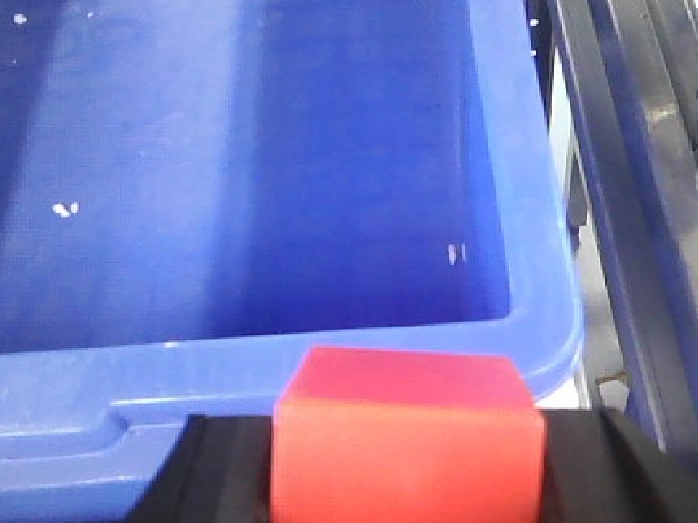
Query: Is the red block at (x=405, y=486) in excess of 0.04m from the lens? True or false?
Result: true
Query: Is pixel (x=84, y=443) in excess of 0.3m from the lens? True or false?
Result: false
Query: Is pixel (x=296, y=0) in excess of 0.3m from the lens? True or false?
Result: true
